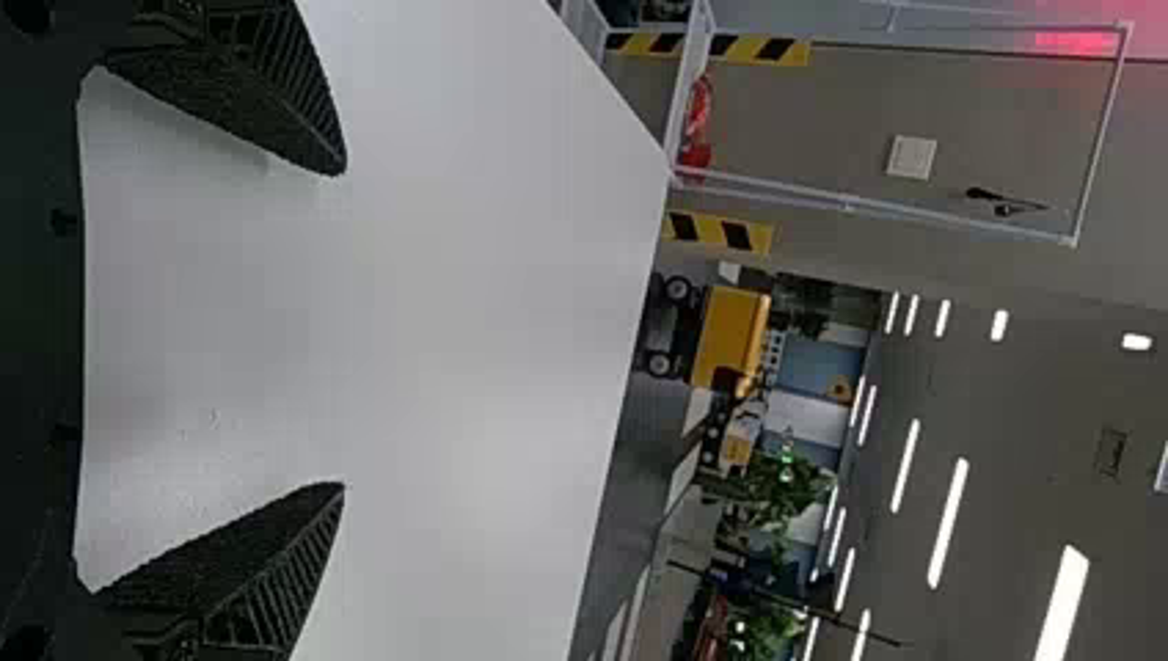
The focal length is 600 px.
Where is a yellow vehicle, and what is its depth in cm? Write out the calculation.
Position in the image: (712, 356)
Edges: (698, 386), (720, 287)
Apparent span = √((720 − 698)² + (386 − 287)²) = 101 px
Real span ≈ 70.1 cm
Distance from the camera = focal length × real span ÷ apparent span = 600 × 70.1 ÷ 101 = 416.4 cm
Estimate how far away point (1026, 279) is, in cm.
176.6
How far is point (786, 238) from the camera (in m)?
2.02
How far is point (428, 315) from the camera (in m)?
0.26
